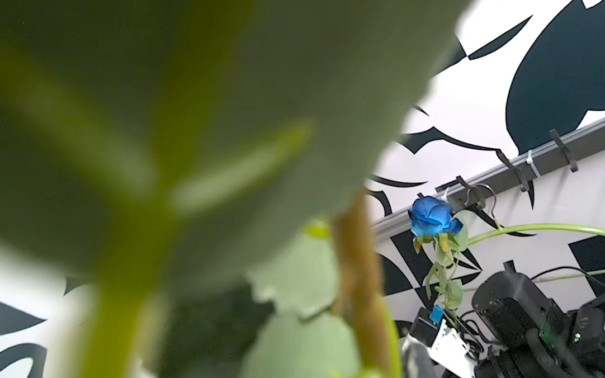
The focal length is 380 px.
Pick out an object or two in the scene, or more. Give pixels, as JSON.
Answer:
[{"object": "stem", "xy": [370, 295]}]

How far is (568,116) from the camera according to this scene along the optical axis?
0.459 metres

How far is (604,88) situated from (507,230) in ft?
0.885

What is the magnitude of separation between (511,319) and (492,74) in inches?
12.64

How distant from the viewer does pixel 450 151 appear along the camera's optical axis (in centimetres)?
58.7

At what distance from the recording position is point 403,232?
714mm

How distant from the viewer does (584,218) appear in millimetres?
513

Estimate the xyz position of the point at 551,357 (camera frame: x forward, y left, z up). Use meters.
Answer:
(0.347, -0.252, -0.163)

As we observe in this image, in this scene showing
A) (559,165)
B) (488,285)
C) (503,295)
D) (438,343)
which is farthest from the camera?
(559,165)

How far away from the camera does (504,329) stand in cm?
37.5

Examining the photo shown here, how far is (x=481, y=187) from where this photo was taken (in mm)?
557

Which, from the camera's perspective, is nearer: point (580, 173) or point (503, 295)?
point (503, 295)

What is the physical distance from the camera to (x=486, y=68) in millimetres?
497

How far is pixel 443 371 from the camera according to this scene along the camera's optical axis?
429 mm

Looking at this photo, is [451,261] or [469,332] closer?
[469,332]

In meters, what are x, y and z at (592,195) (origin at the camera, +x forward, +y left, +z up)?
(0.491, -0.441, -0.013)

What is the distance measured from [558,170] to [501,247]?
0.176 m

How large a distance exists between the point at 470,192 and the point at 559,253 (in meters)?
0.188
